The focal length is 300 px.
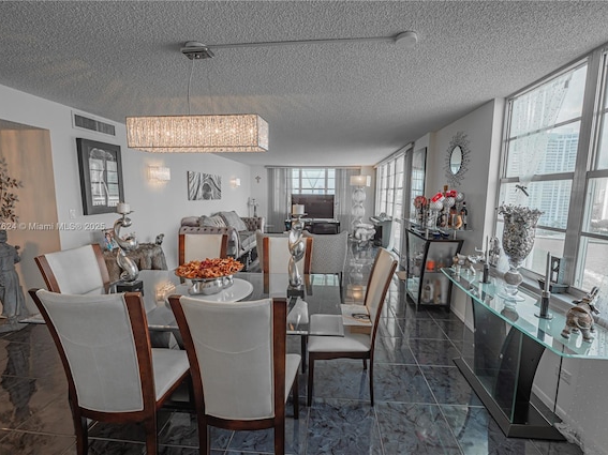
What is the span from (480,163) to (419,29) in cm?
192

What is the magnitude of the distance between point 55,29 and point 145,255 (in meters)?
2.69

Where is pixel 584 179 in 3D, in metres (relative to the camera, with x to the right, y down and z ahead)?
(1.84, -0.31, 1.89)

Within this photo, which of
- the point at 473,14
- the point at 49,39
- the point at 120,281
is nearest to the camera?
the point at 473,14

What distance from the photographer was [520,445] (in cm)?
172

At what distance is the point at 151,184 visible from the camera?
4682 mm

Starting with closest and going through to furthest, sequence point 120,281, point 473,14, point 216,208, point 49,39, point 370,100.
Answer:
point 473,14, point 49,39, point 120,281, point 370,100, point 216,208

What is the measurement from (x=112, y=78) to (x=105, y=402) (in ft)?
7.73

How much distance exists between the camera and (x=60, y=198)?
10.5 feet

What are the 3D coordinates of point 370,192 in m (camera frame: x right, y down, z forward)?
(2.25, -1.19, 9.92)

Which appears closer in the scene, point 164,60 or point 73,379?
point 73,379

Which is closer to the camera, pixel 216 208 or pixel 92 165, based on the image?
pixel 92 165

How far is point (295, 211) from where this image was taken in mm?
2373

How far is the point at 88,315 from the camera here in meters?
1.31

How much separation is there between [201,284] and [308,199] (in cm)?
811

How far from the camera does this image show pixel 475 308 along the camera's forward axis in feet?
7.67

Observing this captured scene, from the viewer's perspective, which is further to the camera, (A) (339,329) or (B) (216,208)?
(B) (216,208)

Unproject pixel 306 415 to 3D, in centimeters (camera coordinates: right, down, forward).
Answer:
(2, 125, 196)

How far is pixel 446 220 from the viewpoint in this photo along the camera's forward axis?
342 cm

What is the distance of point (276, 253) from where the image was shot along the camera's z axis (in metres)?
3.09

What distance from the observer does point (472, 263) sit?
276 centimetres

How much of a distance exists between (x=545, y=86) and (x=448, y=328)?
244cm

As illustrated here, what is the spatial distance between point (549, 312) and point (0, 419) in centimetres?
347
